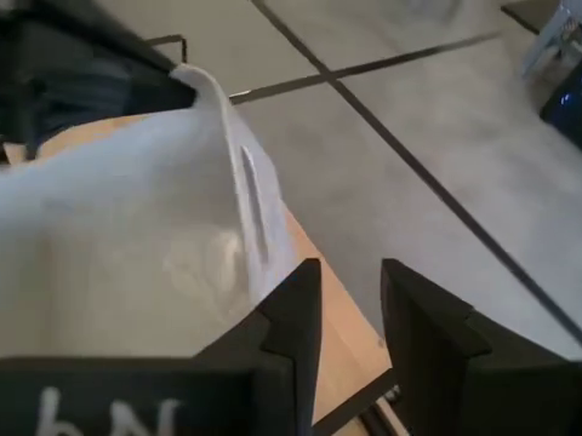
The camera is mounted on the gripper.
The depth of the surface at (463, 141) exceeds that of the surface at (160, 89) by one hundred sixty-nine centimetres.
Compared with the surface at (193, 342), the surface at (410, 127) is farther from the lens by one hundred fifty-six centimetres.
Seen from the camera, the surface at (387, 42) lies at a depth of two hundred twenty-seven centimetres.
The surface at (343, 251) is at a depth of one hundred thirty-nine centimetres.
